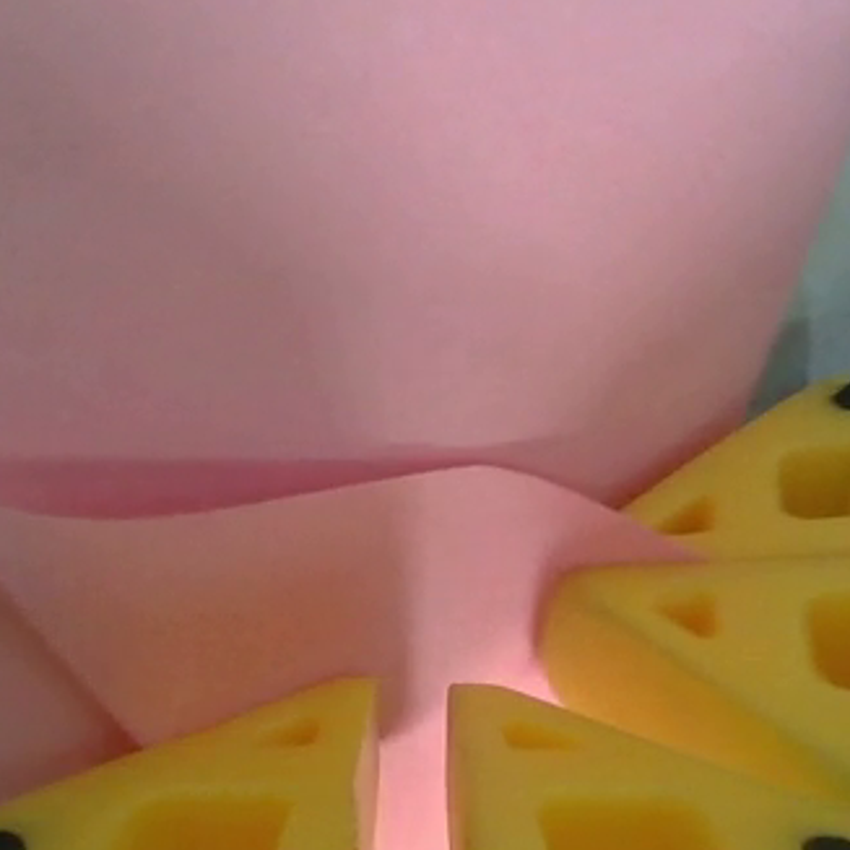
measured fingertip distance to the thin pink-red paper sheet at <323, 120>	0.056 m
